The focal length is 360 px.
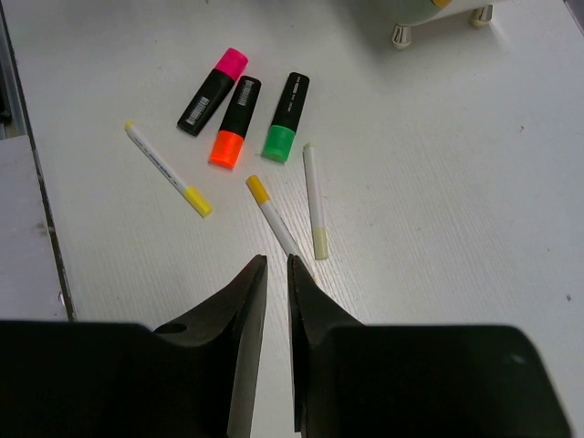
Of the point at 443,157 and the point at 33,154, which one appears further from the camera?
the point at 443,157

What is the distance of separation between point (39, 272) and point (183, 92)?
221mm

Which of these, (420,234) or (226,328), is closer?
(226,328)

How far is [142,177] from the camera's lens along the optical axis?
34.8 cm

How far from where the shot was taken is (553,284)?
393mm

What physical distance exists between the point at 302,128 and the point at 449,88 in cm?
19.8

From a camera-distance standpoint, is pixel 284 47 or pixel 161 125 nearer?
pixel 161 125

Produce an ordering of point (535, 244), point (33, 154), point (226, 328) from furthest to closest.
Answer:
point (535, 244)
point (33, 154)
point (226, 328)

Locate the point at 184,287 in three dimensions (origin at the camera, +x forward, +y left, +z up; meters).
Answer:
(0.330, 0.099, -0.059)

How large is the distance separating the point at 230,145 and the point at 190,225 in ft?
0.291

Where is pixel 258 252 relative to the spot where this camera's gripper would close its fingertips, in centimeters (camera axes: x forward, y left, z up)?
(19.9, 2.6, -1.1)

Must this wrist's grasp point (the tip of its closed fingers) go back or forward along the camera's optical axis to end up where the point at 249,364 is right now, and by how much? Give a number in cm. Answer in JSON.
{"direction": "back", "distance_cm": 5.1}

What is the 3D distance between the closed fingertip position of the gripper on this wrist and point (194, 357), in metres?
0.105

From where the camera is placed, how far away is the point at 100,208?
1.098 feet

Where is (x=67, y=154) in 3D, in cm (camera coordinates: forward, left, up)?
(34.1, 21.7, 6.7)

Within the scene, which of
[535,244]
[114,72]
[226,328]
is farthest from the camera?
[535,244]

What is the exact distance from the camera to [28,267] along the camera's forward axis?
0.309 m

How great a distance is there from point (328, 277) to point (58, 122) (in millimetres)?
307

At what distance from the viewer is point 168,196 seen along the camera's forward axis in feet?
1.140

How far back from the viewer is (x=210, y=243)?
1.127 ft

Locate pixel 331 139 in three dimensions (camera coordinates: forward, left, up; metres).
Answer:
(0.392, -0.043, 0.093)

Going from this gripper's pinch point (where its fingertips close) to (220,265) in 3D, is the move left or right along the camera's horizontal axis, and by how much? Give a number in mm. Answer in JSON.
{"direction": "left", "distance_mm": 62}

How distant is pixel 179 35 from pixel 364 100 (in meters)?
0.220

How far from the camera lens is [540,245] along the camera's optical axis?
0.403 m

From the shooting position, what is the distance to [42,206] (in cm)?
32.4

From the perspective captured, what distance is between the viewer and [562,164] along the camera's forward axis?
17.12 inches

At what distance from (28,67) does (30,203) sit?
0.146 metres
